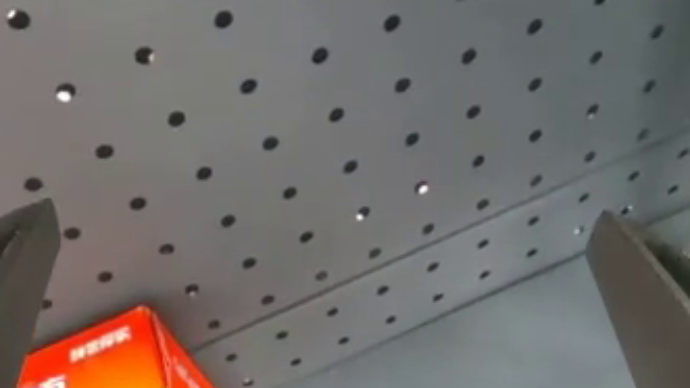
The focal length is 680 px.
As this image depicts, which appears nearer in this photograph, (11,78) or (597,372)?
(11,78)

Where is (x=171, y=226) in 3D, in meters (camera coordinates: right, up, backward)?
(-0.064, -0.012, -0.250)

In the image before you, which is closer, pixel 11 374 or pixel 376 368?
pixel 11 374

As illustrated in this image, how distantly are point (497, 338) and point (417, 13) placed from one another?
16.4cm

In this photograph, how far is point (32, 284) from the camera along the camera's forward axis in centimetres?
11.0

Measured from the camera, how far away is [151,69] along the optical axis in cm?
21.4

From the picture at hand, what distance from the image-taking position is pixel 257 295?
0.285 meters

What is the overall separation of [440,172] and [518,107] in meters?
0.038

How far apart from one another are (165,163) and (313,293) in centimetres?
9.7

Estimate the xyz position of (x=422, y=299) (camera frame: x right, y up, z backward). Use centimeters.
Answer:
(3.6, -5.1, -32.9)

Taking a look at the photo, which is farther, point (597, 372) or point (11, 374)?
point (597, 372)

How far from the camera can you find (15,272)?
10.1 cm

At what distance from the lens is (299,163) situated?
255 millimetres

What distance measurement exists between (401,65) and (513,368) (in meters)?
0.153

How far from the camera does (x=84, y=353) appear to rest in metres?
0.244

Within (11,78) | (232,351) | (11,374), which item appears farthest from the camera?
(232,351)

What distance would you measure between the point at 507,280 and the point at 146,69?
210mm

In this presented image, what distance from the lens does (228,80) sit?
8.87 inches

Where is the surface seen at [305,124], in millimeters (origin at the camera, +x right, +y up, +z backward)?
(-14, 24, -246)

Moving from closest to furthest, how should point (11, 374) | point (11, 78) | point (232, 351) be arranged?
1. point (11, 374)
2. point (11, 78)
3. point (232, 351)

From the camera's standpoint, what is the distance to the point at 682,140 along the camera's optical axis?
1.116 ft

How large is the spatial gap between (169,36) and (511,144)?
149 mm

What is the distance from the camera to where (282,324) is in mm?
301
